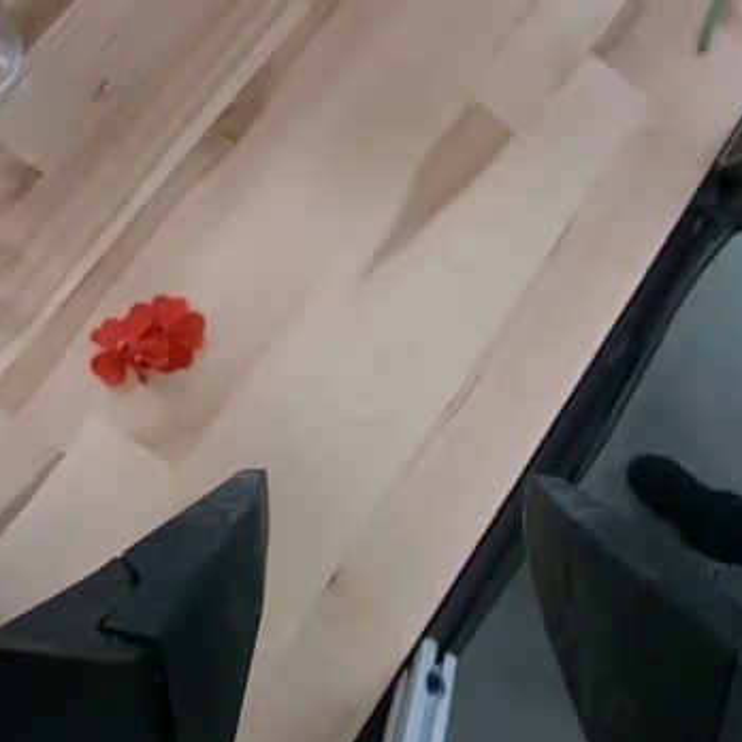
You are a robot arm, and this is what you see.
**How far should the jaws open to grab the stray red bloom (inches)? Tell me briefly.**
roughly 1.3 in

**Please, the length of the stray red bloom (inches)? Tell me briefly.**
Around 2.0 in, longest side.

